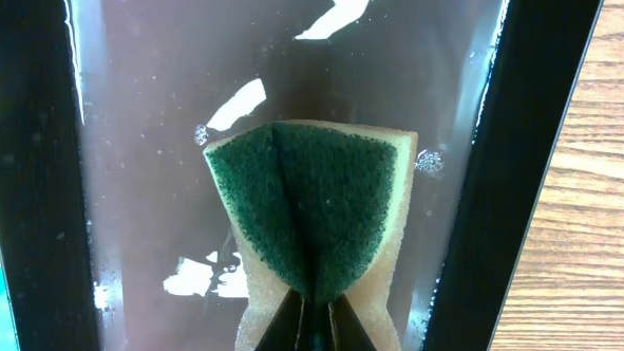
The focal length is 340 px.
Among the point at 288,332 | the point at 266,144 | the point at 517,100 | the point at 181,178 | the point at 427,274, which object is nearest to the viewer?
the point at 288,332

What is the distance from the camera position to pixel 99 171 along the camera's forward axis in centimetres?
15.2

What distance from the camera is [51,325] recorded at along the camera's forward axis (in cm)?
14.8

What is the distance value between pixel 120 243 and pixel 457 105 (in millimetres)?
169

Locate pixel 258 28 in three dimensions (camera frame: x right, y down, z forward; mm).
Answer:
(-22, -59, 138)

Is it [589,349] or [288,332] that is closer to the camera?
[288,332]

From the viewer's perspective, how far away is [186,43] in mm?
139

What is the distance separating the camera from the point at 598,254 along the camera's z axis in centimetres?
17.9

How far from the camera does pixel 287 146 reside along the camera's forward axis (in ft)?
0.358

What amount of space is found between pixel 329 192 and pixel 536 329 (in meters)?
0.173

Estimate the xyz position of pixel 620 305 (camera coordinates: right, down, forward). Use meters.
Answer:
(0.174, 0.073, 0.190)

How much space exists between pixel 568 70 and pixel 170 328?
20.8 cm

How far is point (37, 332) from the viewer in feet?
0.463

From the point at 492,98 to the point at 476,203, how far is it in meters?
0.047

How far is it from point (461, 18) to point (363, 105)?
53mm

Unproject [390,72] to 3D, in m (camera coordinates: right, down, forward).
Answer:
(0.033, -0.044, 0.146)

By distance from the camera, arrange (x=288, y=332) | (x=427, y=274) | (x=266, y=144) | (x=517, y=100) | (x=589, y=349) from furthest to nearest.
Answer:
(x=589, y=349), (x=427, y=274), (x=517, y=100), (x=266, y=144), (x=288, y=332)

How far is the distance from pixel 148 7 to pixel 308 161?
92 millimetres

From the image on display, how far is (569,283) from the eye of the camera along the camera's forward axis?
18.4cm

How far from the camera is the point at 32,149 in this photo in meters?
0.130

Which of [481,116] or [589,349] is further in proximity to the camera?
[589,349]

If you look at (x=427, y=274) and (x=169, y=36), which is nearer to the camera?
(x=169, y=36)

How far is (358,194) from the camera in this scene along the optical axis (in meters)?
0.103
